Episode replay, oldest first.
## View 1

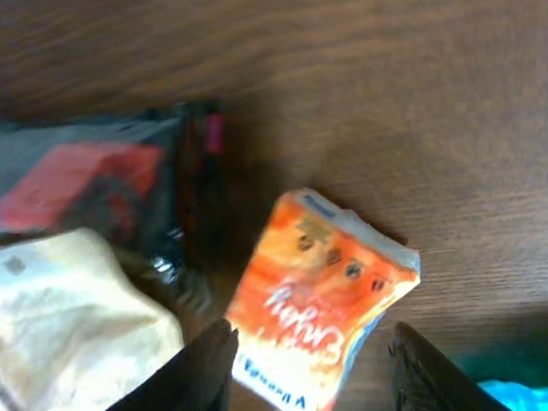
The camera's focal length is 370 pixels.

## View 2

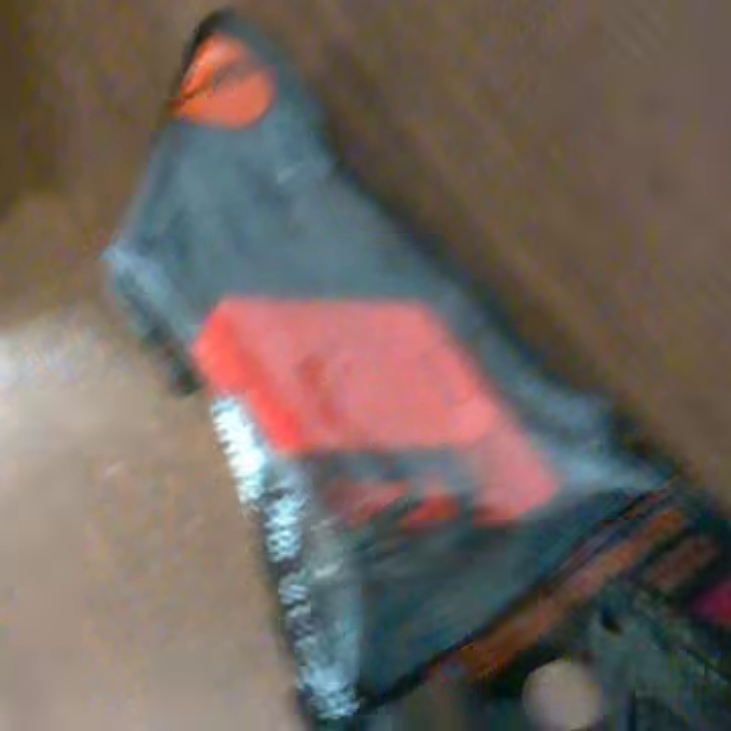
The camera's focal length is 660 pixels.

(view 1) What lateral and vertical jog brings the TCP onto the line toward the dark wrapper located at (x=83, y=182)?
8.8 cm to the left; 1.9 cm up
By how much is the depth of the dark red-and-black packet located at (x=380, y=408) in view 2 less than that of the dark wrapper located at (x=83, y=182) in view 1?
3.9 cm
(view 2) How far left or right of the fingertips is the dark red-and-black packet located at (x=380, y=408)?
1.7 cm to the right
